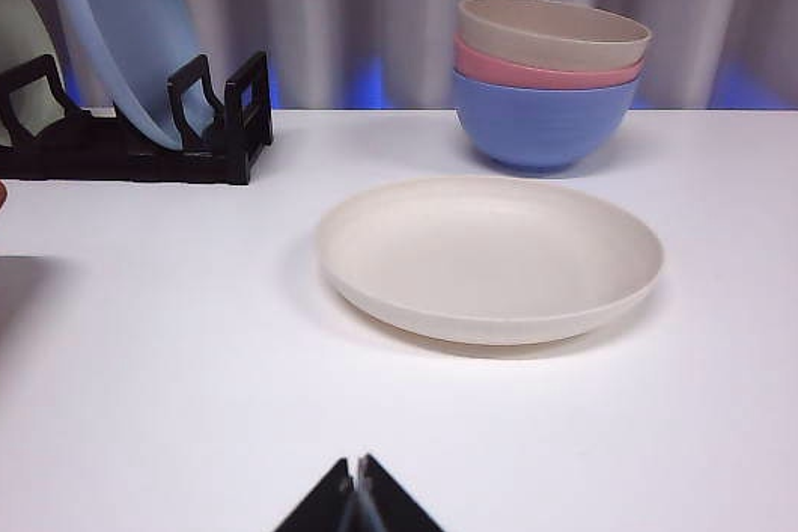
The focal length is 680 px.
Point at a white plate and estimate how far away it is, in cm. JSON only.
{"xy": [473, 259], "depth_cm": 43.3}
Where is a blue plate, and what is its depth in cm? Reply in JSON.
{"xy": [136, 30], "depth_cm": 56.7}
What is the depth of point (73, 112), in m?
0.634
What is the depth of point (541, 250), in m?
0.440
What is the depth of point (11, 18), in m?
0.616
